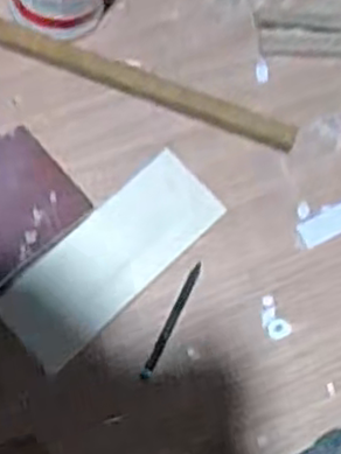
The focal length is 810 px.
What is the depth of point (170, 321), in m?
0.615
